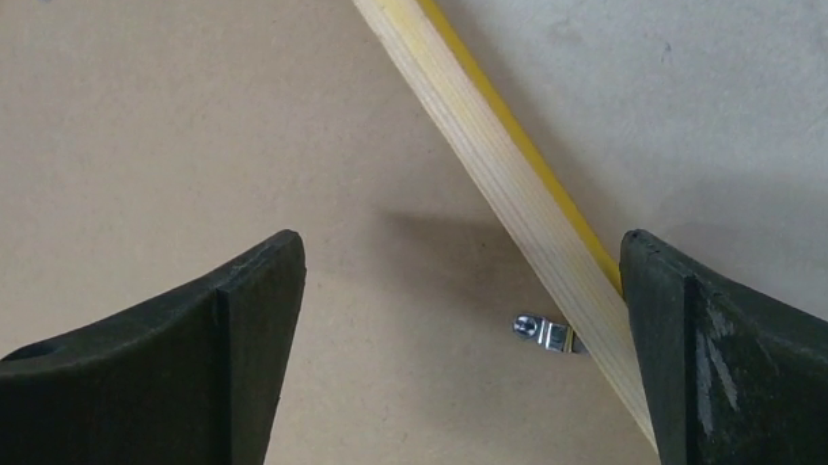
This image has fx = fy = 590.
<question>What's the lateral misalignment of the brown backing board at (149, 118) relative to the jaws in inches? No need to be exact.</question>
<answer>Left by 4 inches</answer>
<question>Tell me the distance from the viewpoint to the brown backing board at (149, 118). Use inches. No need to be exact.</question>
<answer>Around 8 inches</answer>
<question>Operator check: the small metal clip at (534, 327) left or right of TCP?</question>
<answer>Right</answer>
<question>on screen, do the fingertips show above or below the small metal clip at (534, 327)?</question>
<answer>Above</answer>
